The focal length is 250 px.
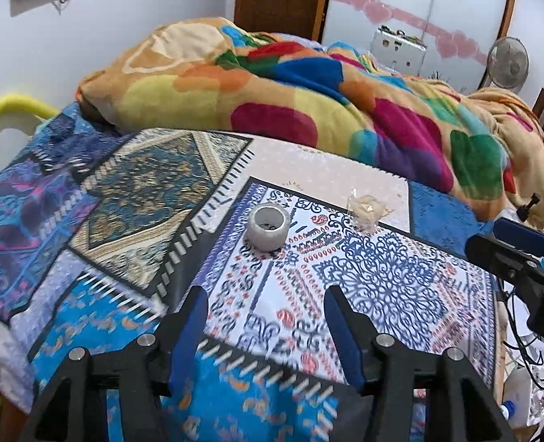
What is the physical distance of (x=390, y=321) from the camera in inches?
7.35

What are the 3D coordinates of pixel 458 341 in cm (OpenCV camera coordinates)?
(18.4, 11.6, 17.3)

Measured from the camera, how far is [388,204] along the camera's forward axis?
27.7 cm

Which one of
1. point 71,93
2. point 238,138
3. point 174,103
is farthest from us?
point 71,93

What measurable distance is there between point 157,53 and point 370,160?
0.503 metres

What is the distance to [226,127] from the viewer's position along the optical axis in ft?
1.211

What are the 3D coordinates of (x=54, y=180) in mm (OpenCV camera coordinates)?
(-266, -53, 219)

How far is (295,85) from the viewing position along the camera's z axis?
1.272 feet

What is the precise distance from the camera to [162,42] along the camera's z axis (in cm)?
44.4

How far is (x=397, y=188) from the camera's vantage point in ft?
0.978

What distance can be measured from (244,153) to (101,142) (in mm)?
232

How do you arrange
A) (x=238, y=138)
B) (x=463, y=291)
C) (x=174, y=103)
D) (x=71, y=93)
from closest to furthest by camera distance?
(x=463, y=291) → (x=238, y=138) → (x=174, y=103) → (x=71, y=93)

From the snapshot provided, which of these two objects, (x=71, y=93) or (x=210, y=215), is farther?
(x=71, y=93)

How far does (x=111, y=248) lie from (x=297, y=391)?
8.15 inches

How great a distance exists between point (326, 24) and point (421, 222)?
1928 mm

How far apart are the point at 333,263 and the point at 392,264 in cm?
6.4

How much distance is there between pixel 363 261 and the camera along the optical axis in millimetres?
224

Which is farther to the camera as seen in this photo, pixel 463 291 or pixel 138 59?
pixel 138 59

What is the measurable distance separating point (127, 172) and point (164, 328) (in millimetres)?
266

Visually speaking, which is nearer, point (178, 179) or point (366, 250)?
point (366, 250)

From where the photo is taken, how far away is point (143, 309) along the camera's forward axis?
0.569 ft

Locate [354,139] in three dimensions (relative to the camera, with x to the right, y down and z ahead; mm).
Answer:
(130, -128, 363)

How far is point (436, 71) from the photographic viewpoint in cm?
144.9
